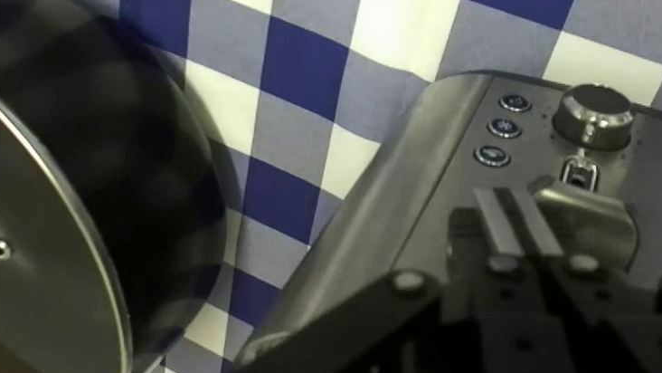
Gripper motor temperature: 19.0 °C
am i right that the point at column 471, row 5 is further from camera than the round knob seen at column 592, row 117
Reply YES or NO.
=> YES
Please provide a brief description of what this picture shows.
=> The picture shows a robot gripper near a metallic appliance with controls, beside a large dark round object, all against a checkered cloth.
What's farther from the viewpoint: the point at column 250, row 296 or the point at column 89, row 357?
=> point at column 250, row 296
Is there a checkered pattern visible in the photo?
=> Yes, a checkered pattern is visible.
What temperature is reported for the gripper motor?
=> The reported gripper motor temperature is 19.0 °C.
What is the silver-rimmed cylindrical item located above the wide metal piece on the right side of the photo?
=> It is a control knob.
Tell me which of the point at column 432, row 109 and the point at column 543, row 198 is more distant from the lens.
=> point at column 432, row 109
Where along the depth axis is the wide metal lever seen at column 599, row 226, counting from the camera in cm?
=> 17.8
